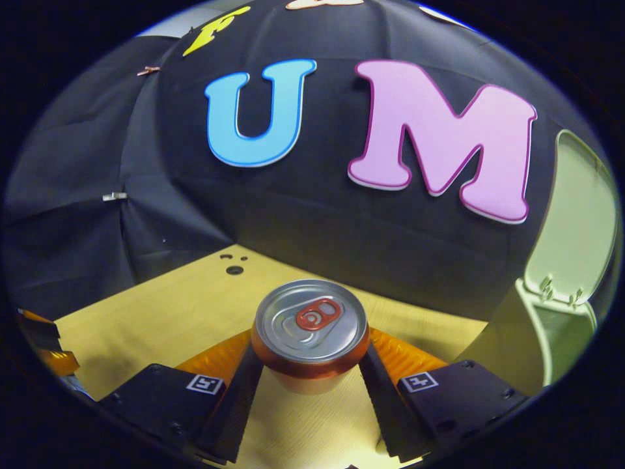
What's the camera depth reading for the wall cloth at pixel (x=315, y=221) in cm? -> 48.4 centimetres from the camera.
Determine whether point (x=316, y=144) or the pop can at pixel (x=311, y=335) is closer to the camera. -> The pop can at pixel (x=311, y=335) is in front.
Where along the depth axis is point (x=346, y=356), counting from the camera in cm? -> Its depth is about 8.2 centimetres.
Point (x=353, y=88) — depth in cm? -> 28.4 centimetres from the camera.
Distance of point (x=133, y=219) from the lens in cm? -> Its depth is about 57.1 centimetres.
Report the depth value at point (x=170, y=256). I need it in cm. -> Roughly 72.4 centimetres.
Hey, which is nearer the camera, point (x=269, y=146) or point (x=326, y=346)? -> Looks like point (x=326, y=346).
